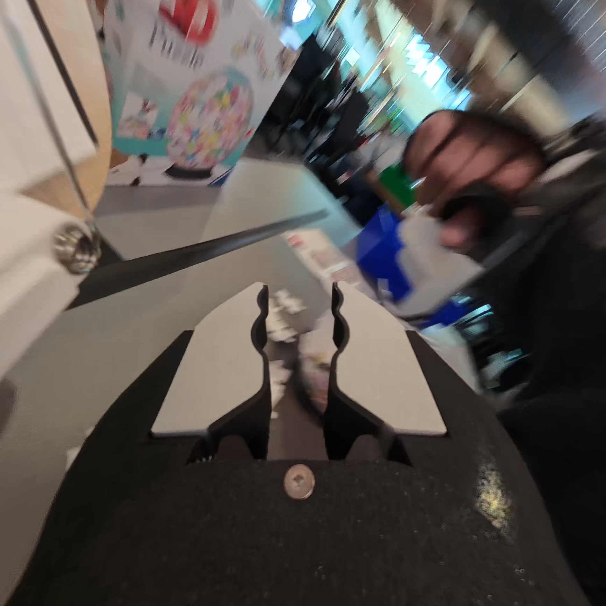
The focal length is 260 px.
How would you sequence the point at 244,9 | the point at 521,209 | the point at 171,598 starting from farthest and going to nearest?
the point at 244,9, the point at 521,209, the point at 171,598

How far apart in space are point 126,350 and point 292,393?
14.7 cm

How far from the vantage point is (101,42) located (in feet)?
0.606

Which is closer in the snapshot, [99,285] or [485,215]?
[485,215]

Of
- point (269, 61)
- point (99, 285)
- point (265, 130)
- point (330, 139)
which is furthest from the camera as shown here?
point (265, 130)

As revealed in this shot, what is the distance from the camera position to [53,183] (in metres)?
0.073

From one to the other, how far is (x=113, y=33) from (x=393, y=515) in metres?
0.300

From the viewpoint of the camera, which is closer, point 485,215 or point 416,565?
point 416,565

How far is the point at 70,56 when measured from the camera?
0.252ft

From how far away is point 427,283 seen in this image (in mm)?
168

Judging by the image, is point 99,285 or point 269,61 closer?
point 99,285

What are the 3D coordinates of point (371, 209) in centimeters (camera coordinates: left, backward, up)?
(-56.9, -212.9, 77.6)

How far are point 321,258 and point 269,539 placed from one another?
0.474 meters

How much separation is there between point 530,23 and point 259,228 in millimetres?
4370

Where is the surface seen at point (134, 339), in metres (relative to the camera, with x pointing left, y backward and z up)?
(0.123, -0.186, -0.026)

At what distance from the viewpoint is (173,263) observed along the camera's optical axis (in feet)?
0.819

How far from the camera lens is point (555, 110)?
308.2 cm

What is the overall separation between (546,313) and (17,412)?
0.456m

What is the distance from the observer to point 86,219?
0.087 m

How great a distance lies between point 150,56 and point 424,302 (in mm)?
269

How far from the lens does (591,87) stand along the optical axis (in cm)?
270.7

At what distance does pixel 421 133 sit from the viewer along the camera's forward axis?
0.189 m

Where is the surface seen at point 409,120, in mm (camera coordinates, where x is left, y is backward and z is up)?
(-1693, -4071, 2895)
